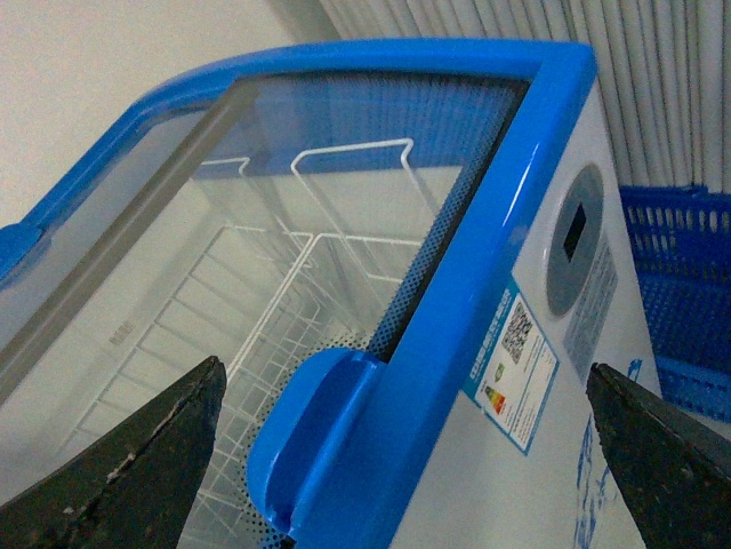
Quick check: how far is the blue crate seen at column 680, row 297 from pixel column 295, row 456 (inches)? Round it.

It comes to 37 in.

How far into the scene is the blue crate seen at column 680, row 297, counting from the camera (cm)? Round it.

About 86 cm from the camera.

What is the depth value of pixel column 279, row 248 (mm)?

653 mm or so.

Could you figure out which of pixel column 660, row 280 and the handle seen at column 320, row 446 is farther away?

Pixel column 660, row 280.

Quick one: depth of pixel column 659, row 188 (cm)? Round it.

Somewhere near 75 cm.

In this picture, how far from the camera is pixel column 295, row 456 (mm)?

I'd estimate 174 mm.

